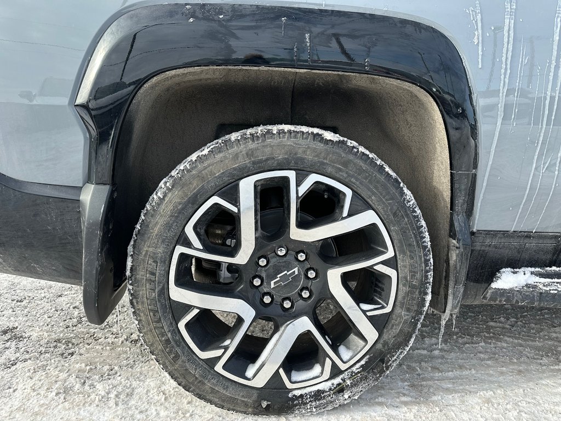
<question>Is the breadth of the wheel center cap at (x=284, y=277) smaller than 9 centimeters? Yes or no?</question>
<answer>no</answer>
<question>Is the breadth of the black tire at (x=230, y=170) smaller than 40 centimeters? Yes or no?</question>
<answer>no</answer>
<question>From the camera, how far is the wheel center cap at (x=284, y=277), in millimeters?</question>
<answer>1603 millimeters</answer>
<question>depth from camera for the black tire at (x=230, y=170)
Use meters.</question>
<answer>1.545 meters</answer>
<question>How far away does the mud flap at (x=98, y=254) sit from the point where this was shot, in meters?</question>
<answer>1.553 meters</answer>
